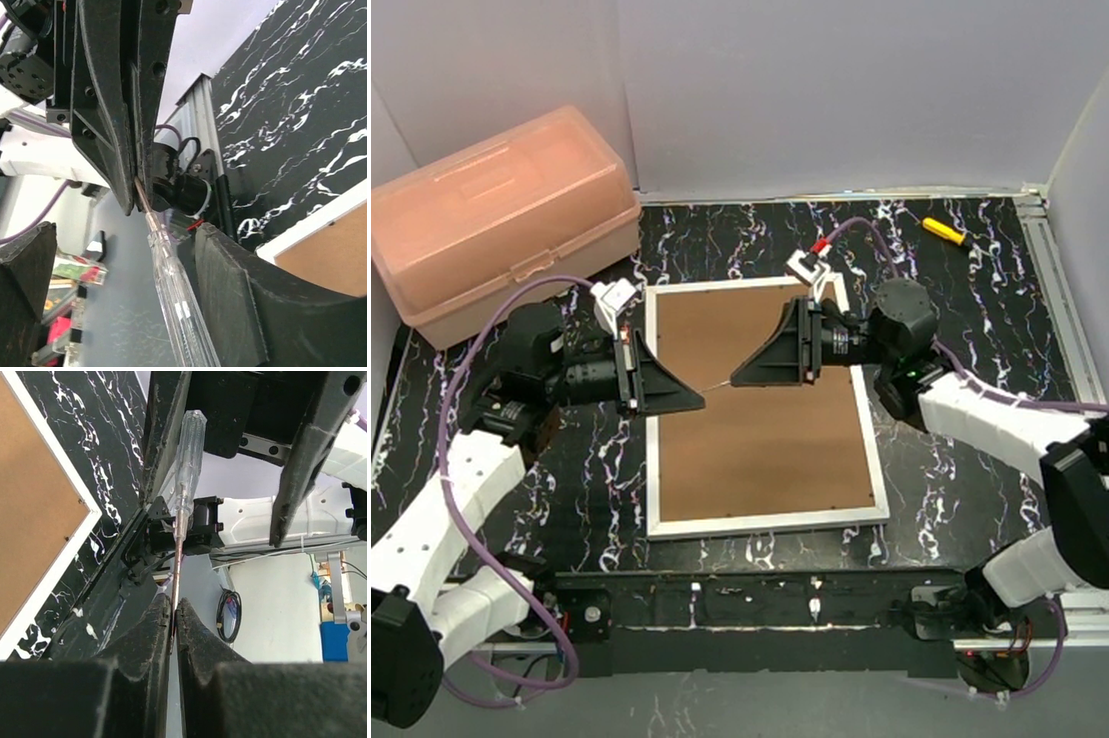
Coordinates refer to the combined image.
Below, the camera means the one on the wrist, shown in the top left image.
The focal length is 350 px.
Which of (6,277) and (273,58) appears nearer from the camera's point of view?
(6,277)

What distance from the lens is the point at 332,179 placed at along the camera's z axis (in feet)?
1.29

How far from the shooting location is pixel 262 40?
0.62 m

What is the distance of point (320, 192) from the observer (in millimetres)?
400

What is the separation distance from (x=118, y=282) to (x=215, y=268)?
2.154 ft

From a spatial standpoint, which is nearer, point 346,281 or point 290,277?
point 290,277

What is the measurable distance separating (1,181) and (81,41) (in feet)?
8.20

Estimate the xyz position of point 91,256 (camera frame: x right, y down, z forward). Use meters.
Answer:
(-0.235, 0.185, 0.855)

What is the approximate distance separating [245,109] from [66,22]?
0.43m

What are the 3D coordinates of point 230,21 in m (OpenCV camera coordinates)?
(0.086, -0.307, 0.669)

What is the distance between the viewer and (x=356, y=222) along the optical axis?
330 millimetres

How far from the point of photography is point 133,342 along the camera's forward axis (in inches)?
22.92

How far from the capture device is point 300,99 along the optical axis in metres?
0.48

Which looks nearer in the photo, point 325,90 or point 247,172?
point 325,90

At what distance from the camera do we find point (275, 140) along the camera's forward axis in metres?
0.49

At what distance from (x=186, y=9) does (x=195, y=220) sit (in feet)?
1.25

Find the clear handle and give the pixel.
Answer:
(178, 300)

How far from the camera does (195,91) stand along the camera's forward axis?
2.521 feet
